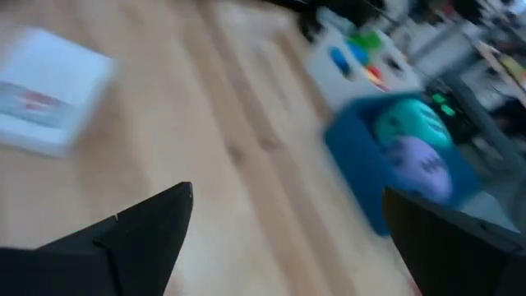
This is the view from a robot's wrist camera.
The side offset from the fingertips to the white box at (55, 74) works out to 171 mm to the left.
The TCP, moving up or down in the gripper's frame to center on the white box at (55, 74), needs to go 38 mm up.
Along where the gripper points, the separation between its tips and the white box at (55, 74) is 116 mm.
